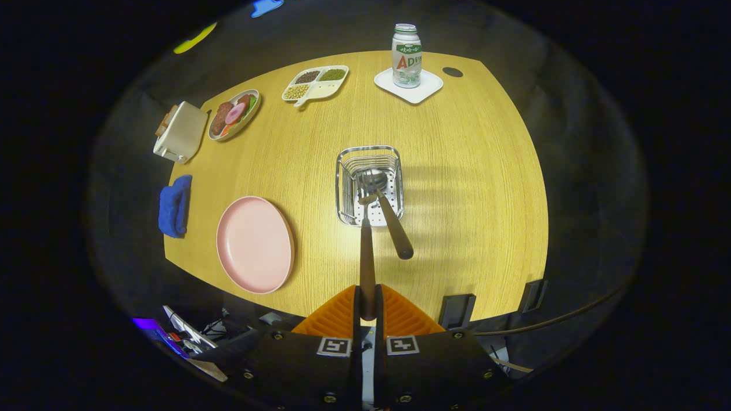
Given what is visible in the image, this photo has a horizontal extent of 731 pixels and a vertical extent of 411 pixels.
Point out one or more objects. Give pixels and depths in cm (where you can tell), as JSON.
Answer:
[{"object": "round pink plate", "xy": [255, 244], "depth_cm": 32.9}, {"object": "metal fork", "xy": [366, 251], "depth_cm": 16.1}, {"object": "shiny wire cutlery holder", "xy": [370, 185]}]

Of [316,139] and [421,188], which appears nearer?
[421,188]

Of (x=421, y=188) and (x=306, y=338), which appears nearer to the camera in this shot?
(x=306, y=338)

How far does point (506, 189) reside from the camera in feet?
0.91

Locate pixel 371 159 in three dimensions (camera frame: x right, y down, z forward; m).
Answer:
(0.008, -0.073, 0.255)

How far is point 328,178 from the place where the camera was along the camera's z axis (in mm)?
335

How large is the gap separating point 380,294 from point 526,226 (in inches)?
12.71

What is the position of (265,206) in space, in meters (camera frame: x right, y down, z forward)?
(-0.191, 0.000, 0.330)

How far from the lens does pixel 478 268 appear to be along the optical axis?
26.2 cm

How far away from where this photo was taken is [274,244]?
0.32 meters

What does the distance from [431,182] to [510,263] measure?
0.23m

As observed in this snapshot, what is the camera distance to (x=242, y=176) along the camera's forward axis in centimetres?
37.4

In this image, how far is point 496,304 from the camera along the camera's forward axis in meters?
0.24

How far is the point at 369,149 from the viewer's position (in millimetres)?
222

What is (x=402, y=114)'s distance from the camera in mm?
338

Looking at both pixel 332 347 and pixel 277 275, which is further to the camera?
pixel 277 275

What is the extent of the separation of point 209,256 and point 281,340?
47.9 cm

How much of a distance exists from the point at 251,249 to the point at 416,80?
536 millimetres
